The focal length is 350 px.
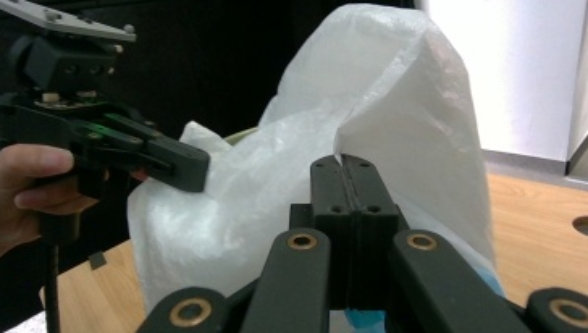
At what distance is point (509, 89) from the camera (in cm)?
162.2

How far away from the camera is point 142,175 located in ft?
0.776

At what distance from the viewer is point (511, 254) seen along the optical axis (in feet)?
1.288

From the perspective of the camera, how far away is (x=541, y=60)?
58.50 inches

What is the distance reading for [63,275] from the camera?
53.6cm

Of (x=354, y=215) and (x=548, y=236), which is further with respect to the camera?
(x=548, y=236)

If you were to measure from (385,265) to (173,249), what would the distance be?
129 mm

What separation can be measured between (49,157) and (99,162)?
26 millimetres

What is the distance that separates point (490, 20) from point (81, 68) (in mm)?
1793

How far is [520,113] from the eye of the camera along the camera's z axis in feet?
5.348

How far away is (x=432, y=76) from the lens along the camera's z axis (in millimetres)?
124

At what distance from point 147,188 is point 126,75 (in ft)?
3.713

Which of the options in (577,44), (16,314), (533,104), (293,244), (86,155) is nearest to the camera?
(293,244)

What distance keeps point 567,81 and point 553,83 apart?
5.2 centimetres

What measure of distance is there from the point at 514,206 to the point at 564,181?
1.426 metres

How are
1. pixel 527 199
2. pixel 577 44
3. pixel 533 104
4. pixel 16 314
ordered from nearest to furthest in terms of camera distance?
1. pixel 527 199
2. pixel 16 314
3. pixel 577 44
4. pixel 533 104

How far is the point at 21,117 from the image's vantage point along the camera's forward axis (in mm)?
213

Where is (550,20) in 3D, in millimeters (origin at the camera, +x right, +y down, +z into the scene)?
(1073, -613, 1410)

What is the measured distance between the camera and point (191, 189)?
0.212m

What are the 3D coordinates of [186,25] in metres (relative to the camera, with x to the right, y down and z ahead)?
(-0.388, -0.513, 1.284)

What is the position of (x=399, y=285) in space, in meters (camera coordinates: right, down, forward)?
(0.021, 0.024, 0.069)

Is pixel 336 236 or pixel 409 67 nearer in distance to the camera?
pixel 336 236

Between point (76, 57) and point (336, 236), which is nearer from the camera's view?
point (336, 236)
